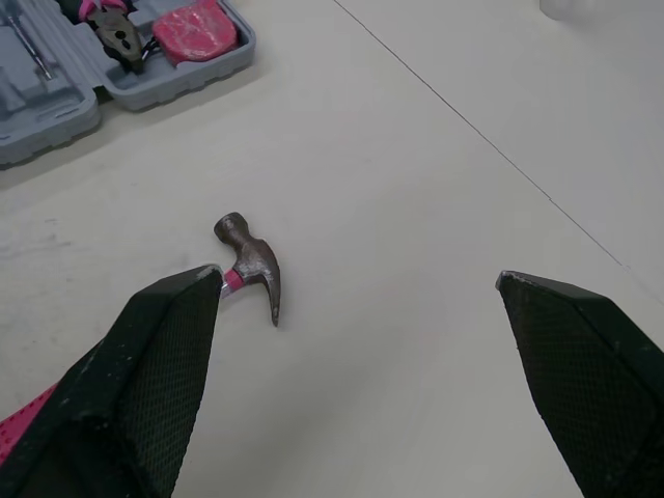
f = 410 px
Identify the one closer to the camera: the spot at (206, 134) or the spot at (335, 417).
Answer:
spot at (335, 417)
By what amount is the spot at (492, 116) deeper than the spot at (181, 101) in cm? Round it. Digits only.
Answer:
5
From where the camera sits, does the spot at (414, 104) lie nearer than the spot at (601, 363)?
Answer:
No
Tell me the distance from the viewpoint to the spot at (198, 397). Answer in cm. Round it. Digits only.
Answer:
8
